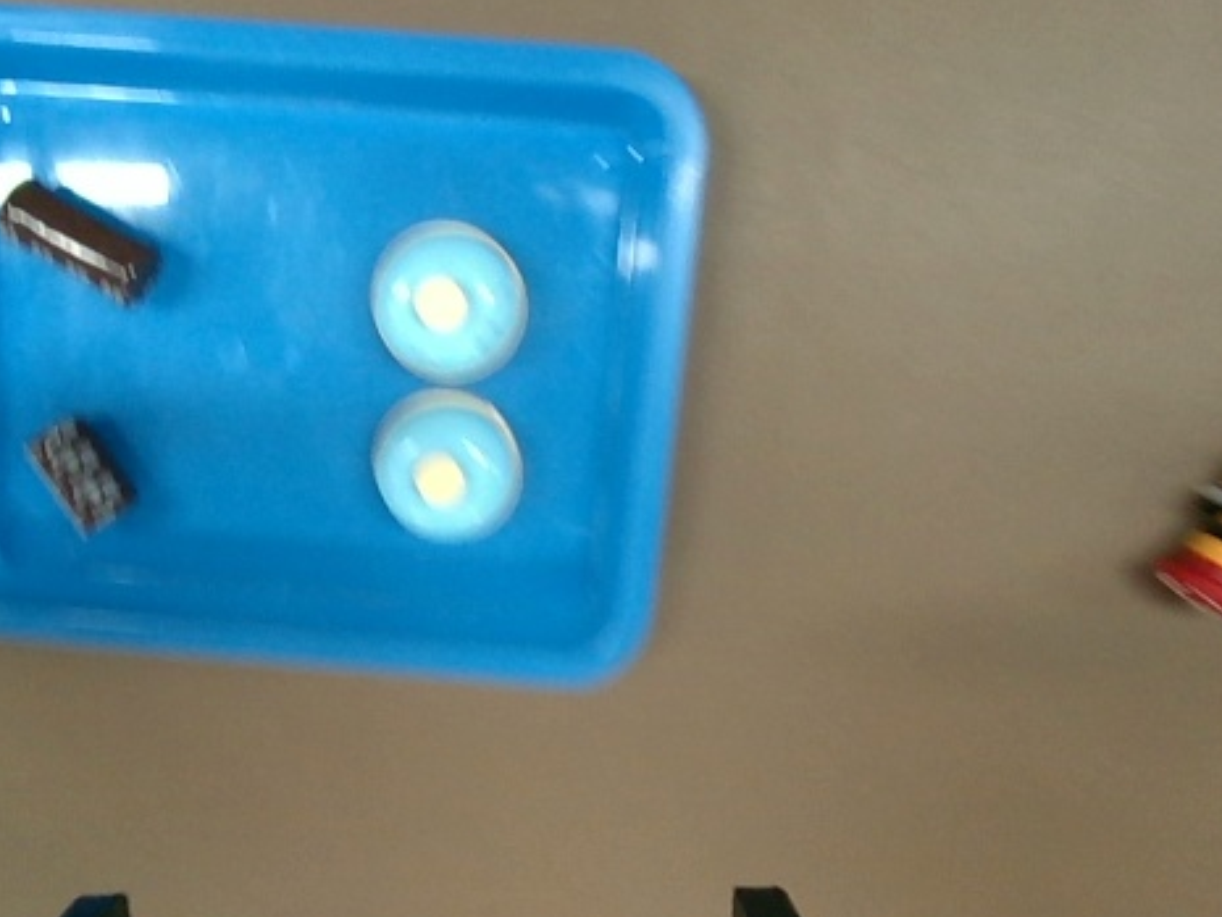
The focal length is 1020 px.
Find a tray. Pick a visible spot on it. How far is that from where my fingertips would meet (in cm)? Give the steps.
Where the fingertips would meet: at (432, 910), depth ≈ 16.4 cm
Tray: at (269, 153), depth ≈ 43.4 cm
Ahead = object depth − fingertip depth = 43.4 − 16.4 = 27.0 cm
Right of the fingertips ≈ -8.8 cm
Down from the fingertips ≈ -22.5 cm
Total distance = √(ahead² + right² + down²) = √(27.0² + (-8.8)² + (-22.5)²) = 36.2 cm
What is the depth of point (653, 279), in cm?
41.5
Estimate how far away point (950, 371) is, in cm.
44.7
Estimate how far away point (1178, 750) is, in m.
0.49
